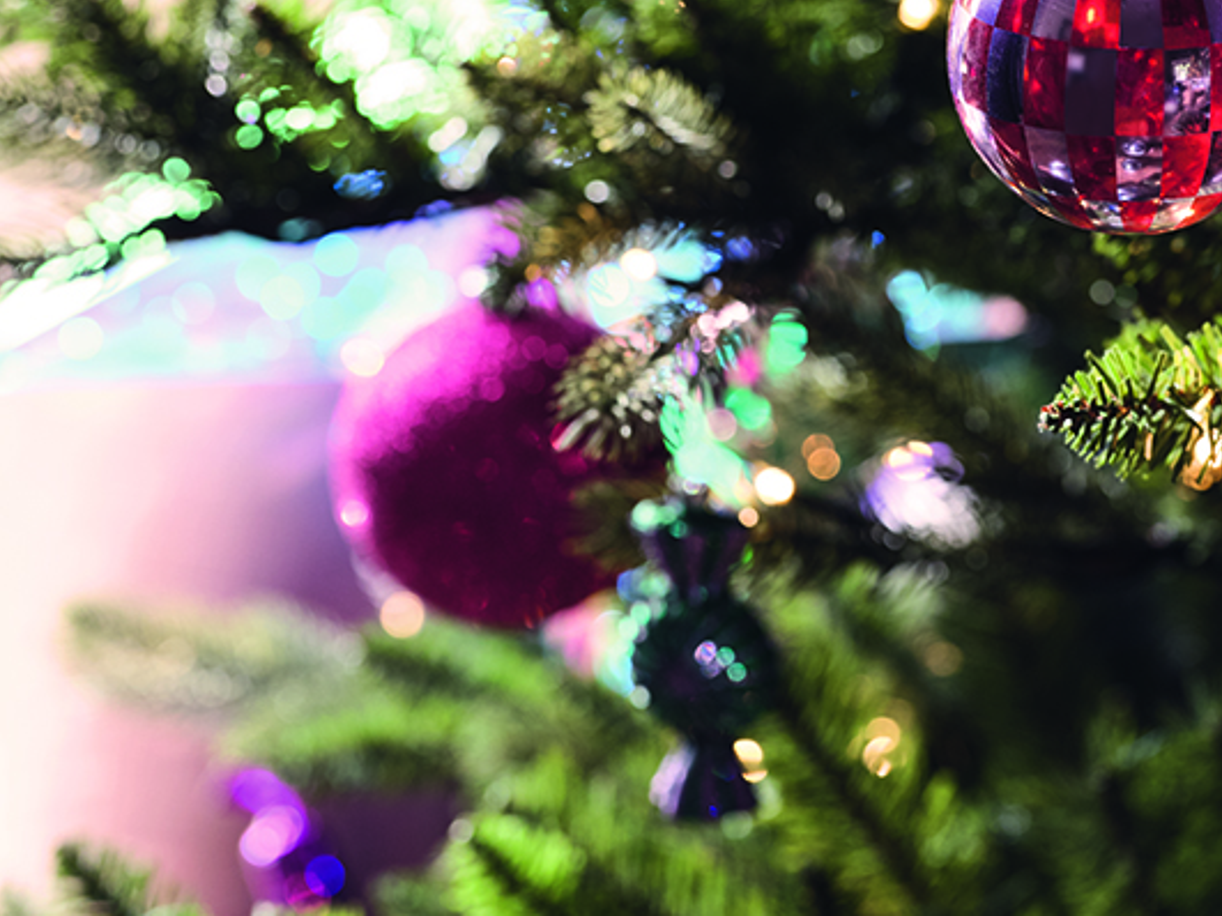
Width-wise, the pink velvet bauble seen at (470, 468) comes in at 0.084 m.
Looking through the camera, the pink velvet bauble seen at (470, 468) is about 0.586 m away.
